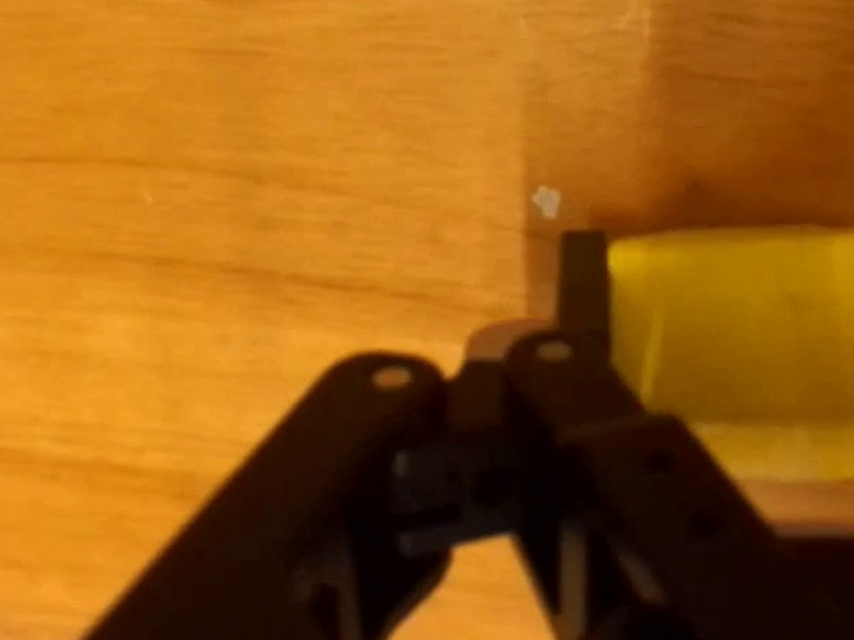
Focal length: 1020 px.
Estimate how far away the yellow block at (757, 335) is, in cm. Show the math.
Actual size ≈ 3.6 cm
Edges: (755, 230), (761, 477)
Size in the image = √((761 - 755)² + (477 - 230)²) = 247 px
Distance = focal length × actual size / size in the image = 1020 × 3.6 / 247 = 14.9 cm
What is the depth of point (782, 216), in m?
0.17
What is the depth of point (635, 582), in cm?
8.4
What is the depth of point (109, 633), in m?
0.08
